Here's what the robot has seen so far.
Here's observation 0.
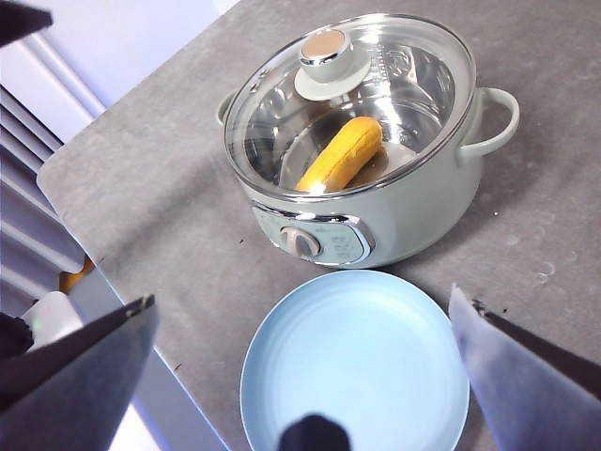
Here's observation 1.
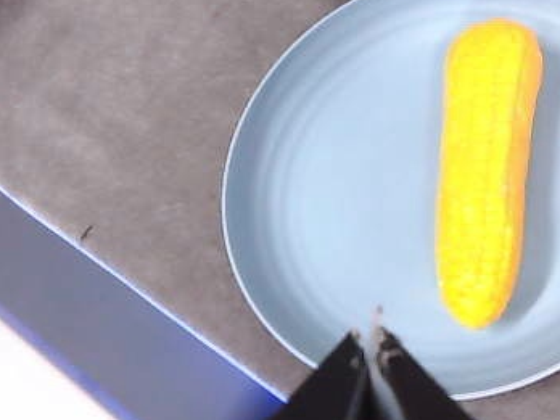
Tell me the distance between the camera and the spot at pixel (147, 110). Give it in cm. 41.2
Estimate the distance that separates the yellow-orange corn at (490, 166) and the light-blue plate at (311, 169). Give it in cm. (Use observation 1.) 9.8
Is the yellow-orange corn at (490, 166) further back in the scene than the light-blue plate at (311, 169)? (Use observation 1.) no
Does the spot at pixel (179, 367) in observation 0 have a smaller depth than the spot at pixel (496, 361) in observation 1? no
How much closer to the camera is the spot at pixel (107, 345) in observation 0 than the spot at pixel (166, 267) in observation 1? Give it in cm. 27.5
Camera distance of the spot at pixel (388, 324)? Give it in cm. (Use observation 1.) 30.4
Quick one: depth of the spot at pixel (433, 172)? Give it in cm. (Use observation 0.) 34.0
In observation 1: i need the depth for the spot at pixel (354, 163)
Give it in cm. 34.2
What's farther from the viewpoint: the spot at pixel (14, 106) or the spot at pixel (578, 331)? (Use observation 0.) spot at pixel (14, 106)
